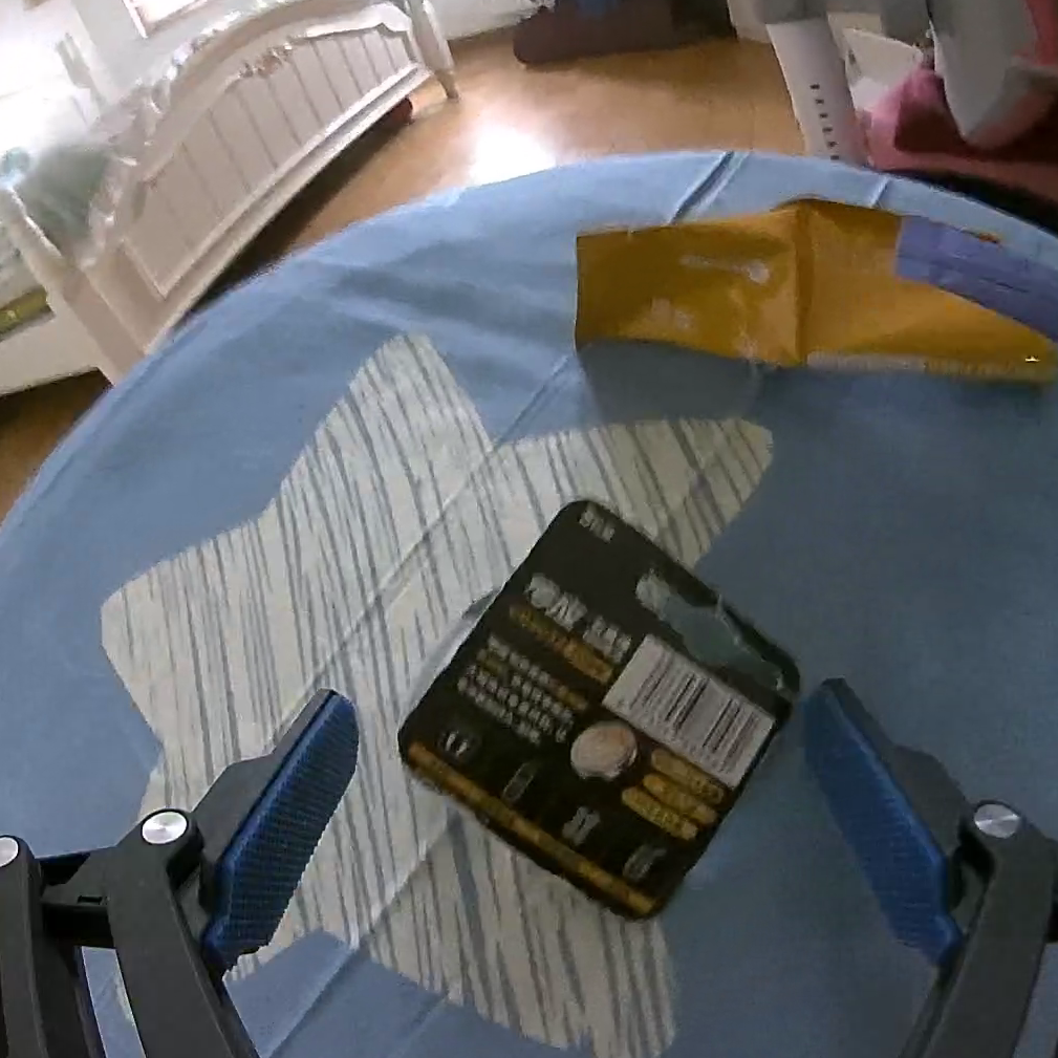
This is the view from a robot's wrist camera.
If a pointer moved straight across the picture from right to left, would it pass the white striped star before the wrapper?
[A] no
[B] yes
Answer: [A] no
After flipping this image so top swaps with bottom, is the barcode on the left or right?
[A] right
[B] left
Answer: [A] right
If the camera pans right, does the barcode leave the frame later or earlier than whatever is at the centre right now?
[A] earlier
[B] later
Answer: [B] later
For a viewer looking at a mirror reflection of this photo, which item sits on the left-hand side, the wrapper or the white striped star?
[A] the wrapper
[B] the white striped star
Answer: [A] the wrapper
